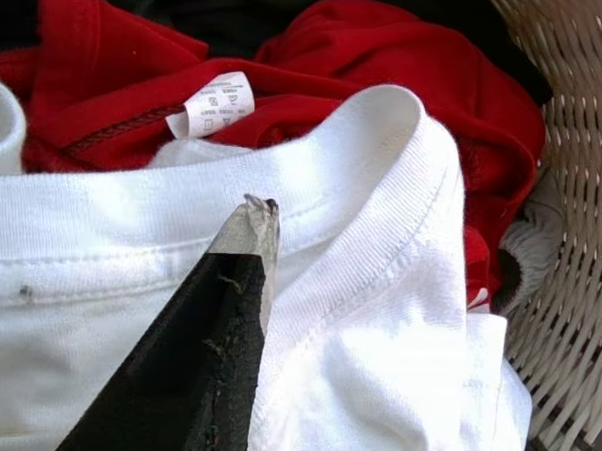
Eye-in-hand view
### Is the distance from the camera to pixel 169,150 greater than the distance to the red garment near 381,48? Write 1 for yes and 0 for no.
0

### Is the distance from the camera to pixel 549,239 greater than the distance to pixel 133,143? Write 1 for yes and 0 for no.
1

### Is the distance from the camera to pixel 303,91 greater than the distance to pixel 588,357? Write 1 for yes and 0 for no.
0

